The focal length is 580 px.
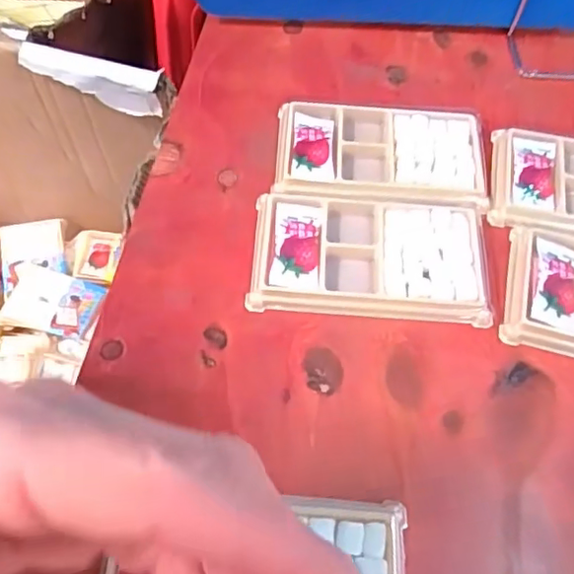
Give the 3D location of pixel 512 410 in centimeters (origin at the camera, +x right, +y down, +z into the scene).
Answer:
(11.9, 6.6, 30.9)

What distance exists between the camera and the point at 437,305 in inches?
12.91

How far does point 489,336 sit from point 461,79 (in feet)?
0.733

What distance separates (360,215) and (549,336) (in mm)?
130

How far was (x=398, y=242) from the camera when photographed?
0.349 metres

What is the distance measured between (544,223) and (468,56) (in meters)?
0.170

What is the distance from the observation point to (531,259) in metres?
0.347

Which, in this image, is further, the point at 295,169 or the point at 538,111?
the point at 538,111

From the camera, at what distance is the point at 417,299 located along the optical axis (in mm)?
329

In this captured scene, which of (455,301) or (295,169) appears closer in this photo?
(455,301)

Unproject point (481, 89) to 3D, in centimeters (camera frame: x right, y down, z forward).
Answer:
(14.9, -15.1, 44.4)

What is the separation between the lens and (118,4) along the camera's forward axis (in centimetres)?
110.2

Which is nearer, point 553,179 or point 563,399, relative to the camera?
point 563,399

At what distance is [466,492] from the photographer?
28.4 centimetres

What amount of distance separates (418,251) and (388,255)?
0.060ft

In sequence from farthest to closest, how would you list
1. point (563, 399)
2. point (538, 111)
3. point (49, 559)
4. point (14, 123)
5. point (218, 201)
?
point (14, 123) > point (538, 111) > point (218, 201) > point (563, 399) > point (49, 559)

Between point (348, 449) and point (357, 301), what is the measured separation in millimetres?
82

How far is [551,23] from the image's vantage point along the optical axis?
18.28 inches

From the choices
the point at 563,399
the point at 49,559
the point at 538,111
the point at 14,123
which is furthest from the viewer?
the point at 14,123

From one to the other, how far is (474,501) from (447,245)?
0.146m

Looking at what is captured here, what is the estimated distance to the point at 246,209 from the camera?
0.370 metres

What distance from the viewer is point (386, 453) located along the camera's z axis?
0.295 meters

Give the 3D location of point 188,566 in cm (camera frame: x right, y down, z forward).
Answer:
(-2.3, 6.5, 13.5)
